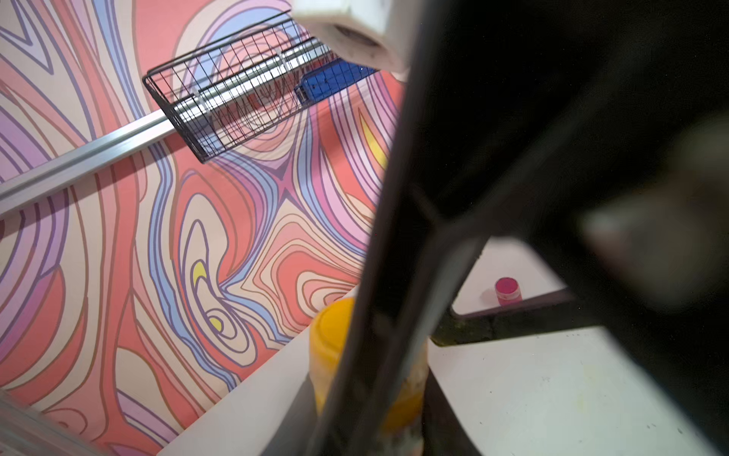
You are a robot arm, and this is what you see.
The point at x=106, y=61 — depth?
The point at x=106, y=61 sits about 38.1 centimetres away.

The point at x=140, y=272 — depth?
The point at x=140, y=272 sits about 43.8 centimetres away.

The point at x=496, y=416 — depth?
The point at x=496, y=416 sits about 29.6 centimetres away.

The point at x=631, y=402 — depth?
The point at x=631, y=402 sits about 25.6 centimetres away.

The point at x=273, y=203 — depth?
The point at x=273, y=203 sits about 51.9 centimetres away.

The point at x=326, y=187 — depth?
The point at x=326, y=187 sits about 56.2 centimetres away.

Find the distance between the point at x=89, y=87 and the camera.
About 37.6 centimetres from the camera.

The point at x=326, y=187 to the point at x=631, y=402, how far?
Estimated: 52.7 centimetres.

